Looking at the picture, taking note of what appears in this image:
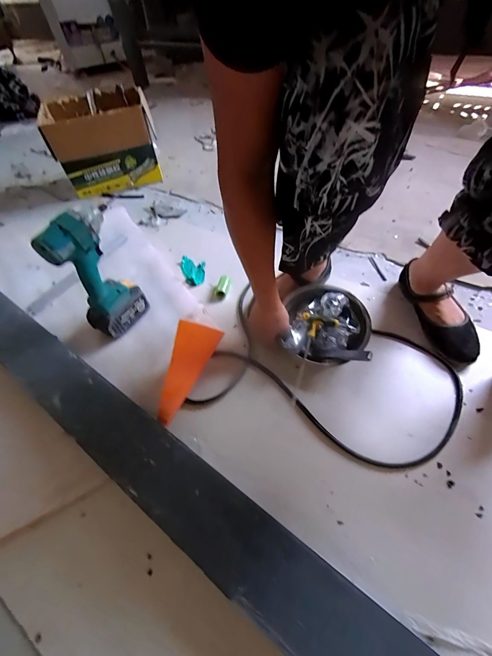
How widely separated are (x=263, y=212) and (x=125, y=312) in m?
0.41

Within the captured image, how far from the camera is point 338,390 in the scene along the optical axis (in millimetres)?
583

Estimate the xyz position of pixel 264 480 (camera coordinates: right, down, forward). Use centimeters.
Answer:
(3.1, 25.2, 47.4)

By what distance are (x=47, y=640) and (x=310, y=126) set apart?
0.67 meters

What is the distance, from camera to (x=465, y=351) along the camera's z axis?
0.55m

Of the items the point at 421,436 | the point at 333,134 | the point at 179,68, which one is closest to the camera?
the point at 333,134

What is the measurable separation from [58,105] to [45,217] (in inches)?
15.19

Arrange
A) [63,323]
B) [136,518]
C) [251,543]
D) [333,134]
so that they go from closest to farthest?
[333,134]
[251,543]
[136,518]
[63,323]

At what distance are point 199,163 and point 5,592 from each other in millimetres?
1339

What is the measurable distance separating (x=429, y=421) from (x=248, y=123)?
20.99 inches

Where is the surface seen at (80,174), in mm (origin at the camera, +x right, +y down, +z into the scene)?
(-587, -548, 1022)

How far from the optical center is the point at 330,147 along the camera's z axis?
9.88 inches

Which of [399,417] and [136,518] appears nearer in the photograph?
[136,518]

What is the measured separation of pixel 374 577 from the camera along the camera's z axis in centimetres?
38.2

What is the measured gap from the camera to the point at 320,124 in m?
0.24

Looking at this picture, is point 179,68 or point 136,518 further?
point 179,68

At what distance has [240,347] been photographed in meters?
0.63

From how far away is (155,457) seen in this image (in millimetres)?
441

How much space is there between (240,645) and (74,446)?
382mm

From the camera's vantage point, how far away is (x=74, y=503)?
1.517 feet

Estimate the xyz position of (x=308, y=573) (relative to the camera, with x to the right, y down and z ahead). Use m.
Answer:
(0.076, 0.302, 0.353)

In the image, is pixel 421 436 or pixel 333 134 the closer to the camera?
pixel 333 134

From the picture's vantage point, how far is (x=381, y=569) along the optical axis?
15.26 inches
